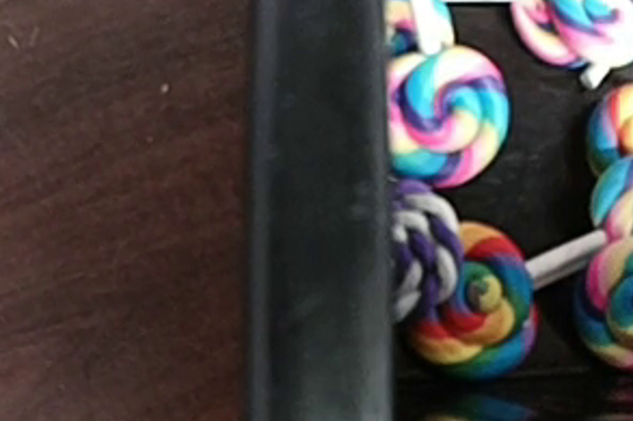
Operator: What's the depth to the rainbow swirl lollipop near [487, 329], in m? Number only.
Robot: 0.120
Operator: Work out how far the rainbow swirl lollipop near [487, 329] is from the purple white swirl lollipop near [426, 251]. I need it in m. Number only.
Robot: 0.018
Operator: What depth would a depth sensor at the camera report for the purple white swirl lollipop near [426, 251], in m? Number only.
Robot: 0.115
